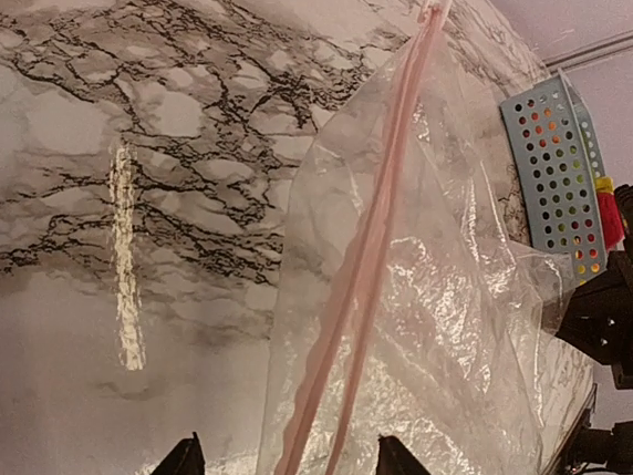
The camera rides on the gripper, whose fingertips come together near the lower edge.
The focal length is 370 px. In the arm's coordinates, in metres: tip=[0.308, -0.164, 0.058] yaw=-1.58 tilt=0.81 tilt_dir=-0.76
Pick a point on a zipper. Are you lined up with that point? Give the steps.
Zipper: pixel (367, 256)
Spot straight below the gripper: (212, 415)
Gap right in the picture ≈ 0.085 m
Gap up in the picture ≈ 0.067 m
Picture right, in the arm's axes = (cos(yaw), sin(yaw)) = (cos(-1.58), sin(-1.58)) = (-0.009, -1.000)
Picture up, in the arm's axes = (-sin(yaw), cos(yaw)) = (1.000, -0.009)
Move = gap right · picture right + gap up · picture up = 0.085 · (-0.009, -1.000) + 0.067 · (1.000, -0.009) = (0.066, -0.086) m
New position = tip + move = (0.308, -0.164) + (0.066, -0.086) = (0.374, -0.250) m
Distance to move = √(0.066² + (-0.086)²) = 0.108 m
Lined up (within 0.02 m)? 0.108 ≥ 0.02, so no
